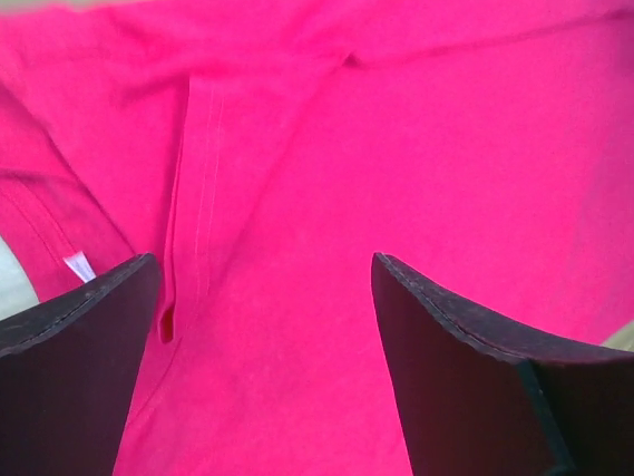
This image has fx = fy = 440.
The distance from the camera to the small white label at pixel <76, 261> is 9.5 inches.
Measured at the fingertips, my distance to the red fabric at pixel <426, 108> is 9.9 inches.
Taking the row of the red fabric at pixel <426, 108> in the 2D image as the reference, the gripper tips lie below it.
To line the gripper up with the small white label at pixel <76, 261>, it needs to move 4.3 inches left.
